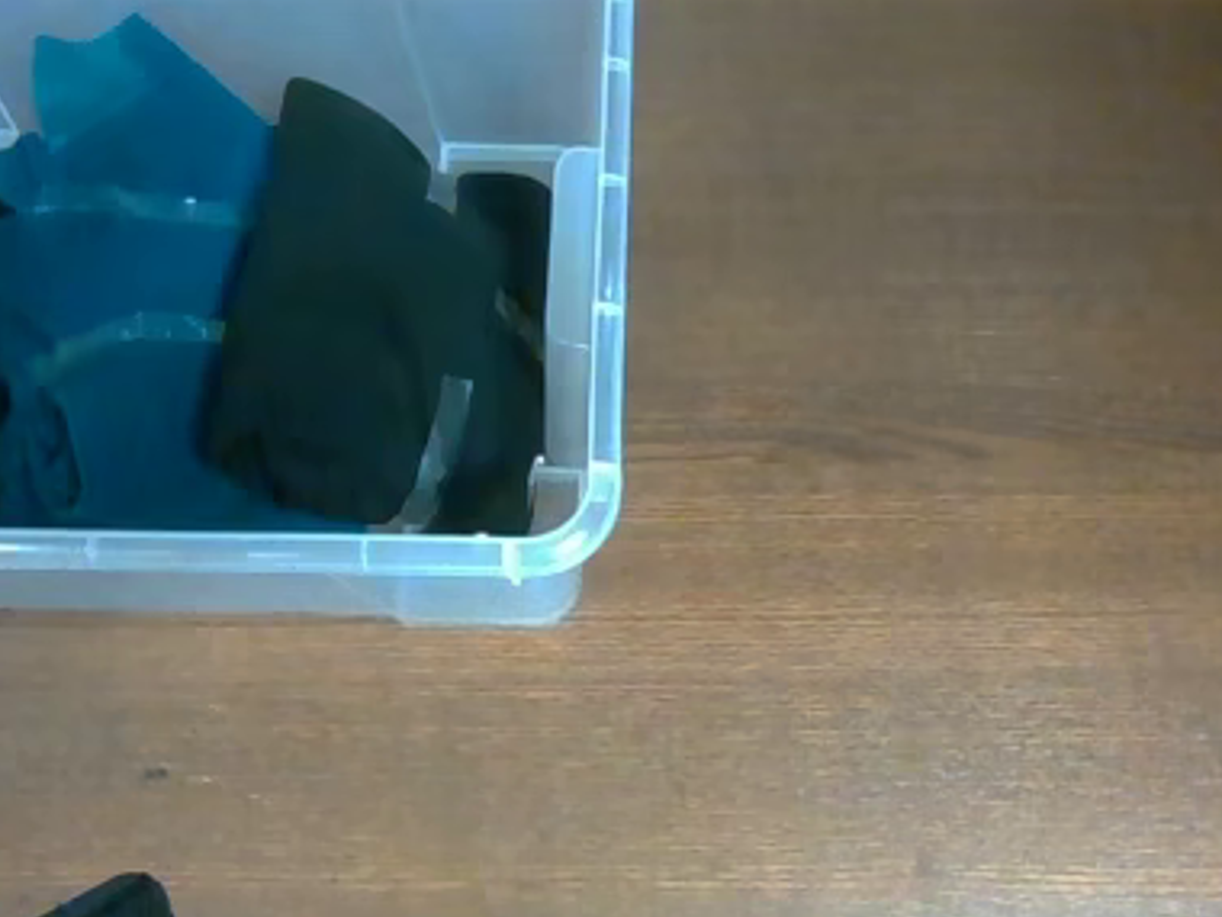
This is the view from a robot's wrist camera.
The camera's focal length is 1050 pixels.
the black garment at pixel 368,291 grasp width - 0.095 meters.
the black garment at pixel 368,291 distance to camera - 0.368 meters.
